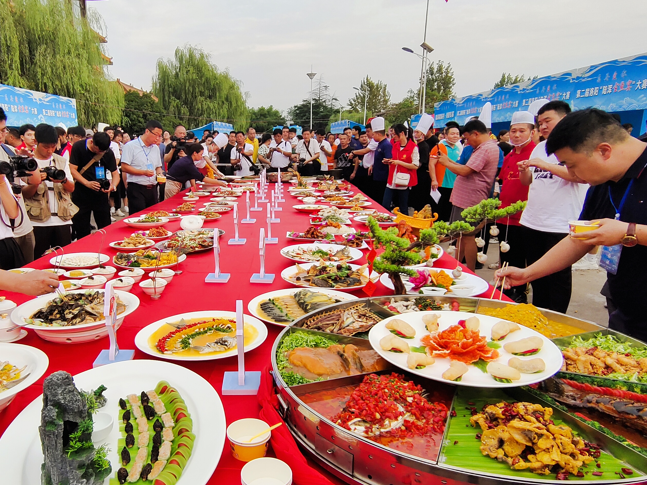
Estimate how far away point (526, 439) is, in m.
1.285
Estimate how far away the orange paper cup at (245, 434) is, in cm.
143.9
